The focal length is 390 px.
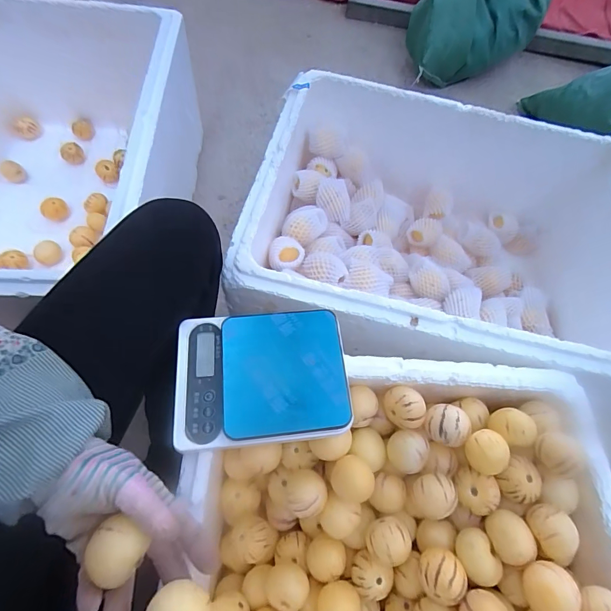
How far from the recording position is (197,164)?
3.151 ft

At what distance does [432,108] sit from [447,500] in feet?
1.934

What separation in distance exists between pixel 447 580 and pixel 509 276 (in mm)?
576

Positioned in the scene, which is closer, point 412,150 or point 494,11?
point 412,150

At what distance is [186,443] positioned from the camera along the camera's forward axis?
0.380 meters

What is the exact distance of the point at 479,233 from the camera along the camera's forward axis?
774 mm

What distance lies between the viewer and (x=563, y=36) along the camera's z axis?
3.885 ft

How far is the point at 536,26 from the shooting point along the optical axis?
3.517 ft

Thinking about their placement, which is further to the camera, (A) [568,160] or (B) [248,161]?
(B) [248,161]

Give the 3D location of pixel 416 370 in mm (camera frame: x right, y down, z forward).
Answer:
(127, 72, 451)

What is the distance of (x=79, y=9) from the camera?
74.1cm

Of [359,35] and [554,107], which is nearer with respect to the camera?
[554,107]

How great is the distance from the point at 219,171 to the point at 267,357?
0.725 metres

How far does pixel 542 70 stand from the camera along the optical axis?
1.256 metres

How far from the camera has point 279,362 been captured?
403 mm

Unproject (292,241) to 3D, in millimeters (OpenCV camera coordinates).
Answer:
(-20, -103, 623)

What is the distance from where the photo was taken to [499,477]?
42.9cm

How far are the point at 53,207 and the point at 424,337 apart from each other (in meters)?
0.830

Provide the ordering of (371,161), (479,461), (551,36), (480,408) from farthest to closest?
(551,36)
(371,161)
(480,408)
(479,461)

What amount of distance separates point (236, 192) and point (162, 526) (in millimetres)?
781

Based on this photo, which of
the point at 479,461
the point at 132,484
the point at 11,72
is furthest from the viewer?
the point at 11,72

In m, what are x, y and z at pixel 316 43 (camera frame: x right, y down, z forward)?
(0.035, -0.832, 1.191)

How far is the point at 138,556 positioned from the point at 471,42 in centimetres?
123.0
